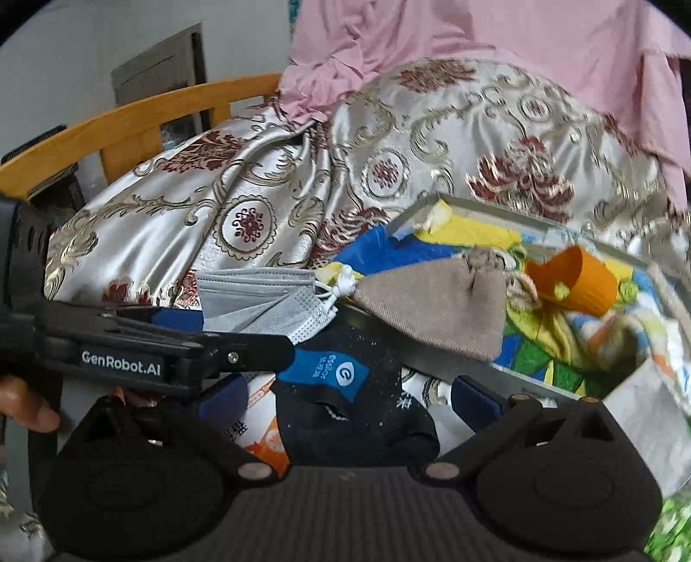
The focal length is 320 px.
(1) For this photo, is pixel (250,205) or pixel (381,125) closer to the camera?
A. pixel (250,205)
B. pixel (381,125)
Solution: A. pixel (250,205)
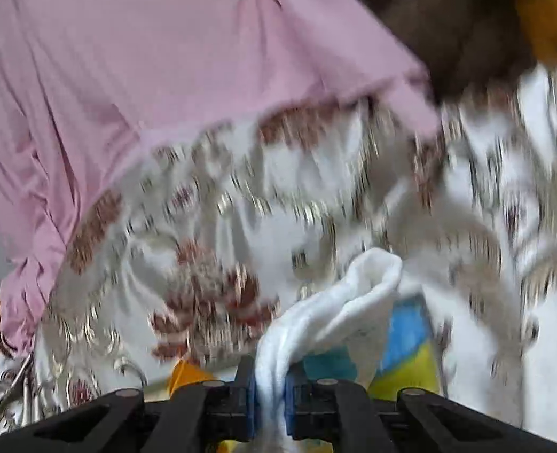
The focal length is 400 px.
(2) For this photo, is pixel (260,302) or pixel (459,336) closer to the camera?
A. pixel (260,302)
B. pixel (459,336)
Solution: B. pixel (459,336)
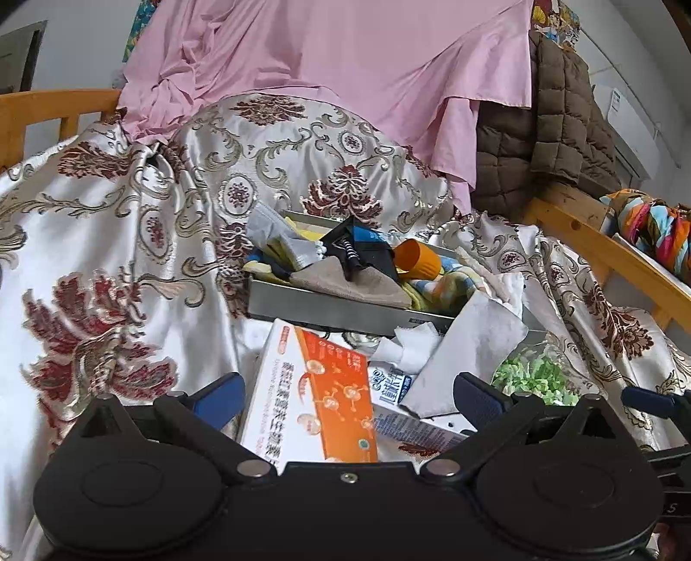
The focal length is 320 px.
(3) For this photo, is pixel (350,149) or pixel (306,379) closer to the camera?
A. pixel (306,379)
B. pixel (350,149)
Solution: A. pixel (306,379)
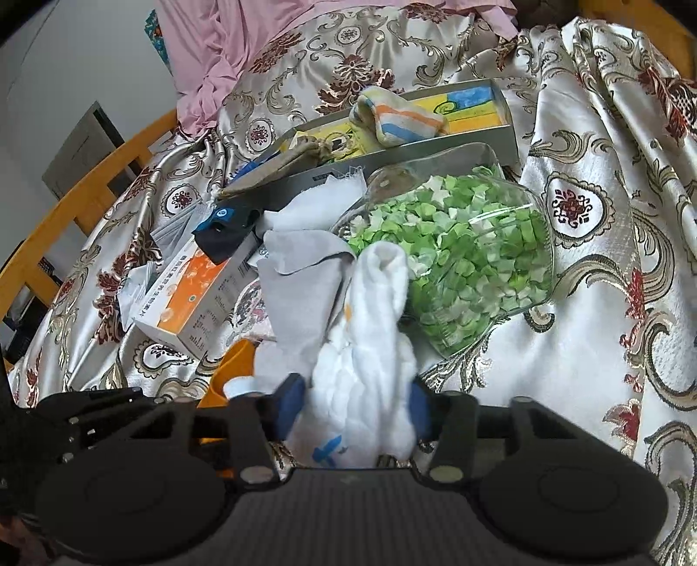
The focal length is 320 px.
(4) For this photo, is pixel (527,226) or pixel (252,200) closer to the camera?
A. pixel (252,200)
B. pixel (527,226)
Solution: B. pixel (527,226)
